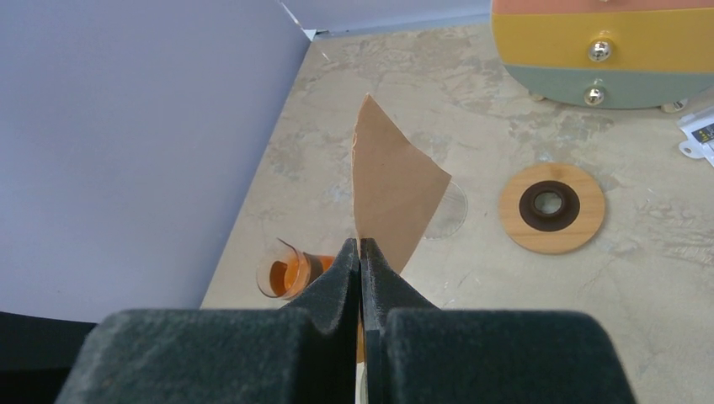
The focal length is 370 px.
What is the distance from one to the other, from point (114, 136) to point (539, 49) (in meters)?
0.608

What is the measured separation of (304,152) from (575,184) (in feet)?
1.525

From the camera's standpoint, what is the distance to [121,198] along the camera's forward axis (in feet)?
1.916

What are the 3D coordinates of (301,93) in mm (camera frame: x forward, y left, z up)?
(775, 132, 244)

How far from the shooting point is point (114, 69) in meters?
0.549

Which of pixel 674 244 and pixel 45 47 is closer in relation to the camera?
pixel 674 244

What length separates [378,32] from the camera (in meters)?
0.728

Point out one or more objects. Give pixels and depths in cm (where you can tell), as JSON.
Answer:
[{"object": "orange cup", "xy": [290, 273], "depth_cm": 48.7}, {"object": "wooden ring", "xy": [551, 207]}, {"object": "brown paper coffee filter", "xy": [391, 189], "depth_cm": 12.7}]

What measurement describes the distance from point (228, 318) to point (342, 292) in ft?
0.185

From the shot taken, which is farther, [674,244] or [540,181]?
[540,181]

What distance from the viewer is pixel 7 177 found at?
0.470 meters

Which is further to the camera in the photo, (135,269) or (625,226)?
(135,269)

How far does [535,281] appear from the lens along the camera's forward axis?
44.3 cm

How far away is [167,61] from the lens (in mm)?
609

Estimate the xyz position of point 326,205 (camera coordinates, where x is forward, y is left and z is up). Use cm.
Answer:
(63.7, 6.5, 0.4)

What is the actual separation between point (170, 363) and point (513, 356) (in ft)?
0.097

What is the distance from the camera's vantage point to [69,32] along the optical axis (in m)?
0.498

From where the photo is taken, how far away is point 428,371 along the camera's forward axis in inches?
1.21
